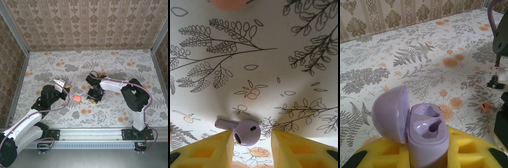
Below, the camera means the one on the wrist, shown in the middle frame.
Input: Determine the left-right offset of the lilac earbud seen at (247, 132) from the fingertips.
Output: left: 3mm
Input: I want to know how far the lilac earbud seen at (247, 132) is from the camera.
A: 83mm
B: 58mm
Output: A
